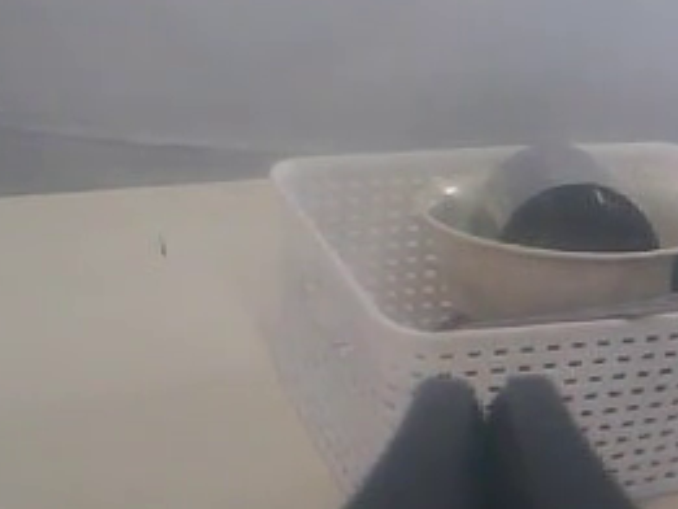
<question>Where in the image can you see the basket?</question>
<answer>x=577, y=344</answer>
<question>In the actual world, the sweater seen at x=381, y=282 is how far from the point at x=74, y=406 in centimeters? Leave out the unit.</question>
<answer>no sweater visible</answer>
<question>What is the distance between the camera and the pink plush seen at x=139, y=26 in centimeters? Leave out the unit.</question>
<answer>not visible</answer>
